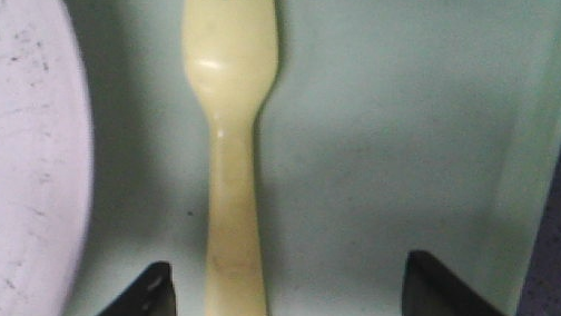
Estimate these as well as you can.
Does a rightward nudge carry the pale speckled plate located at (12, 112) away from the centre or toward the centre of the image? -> Toward the centre.
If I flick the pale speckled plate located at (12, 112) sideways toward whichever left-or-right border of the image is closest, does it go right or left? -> Left.
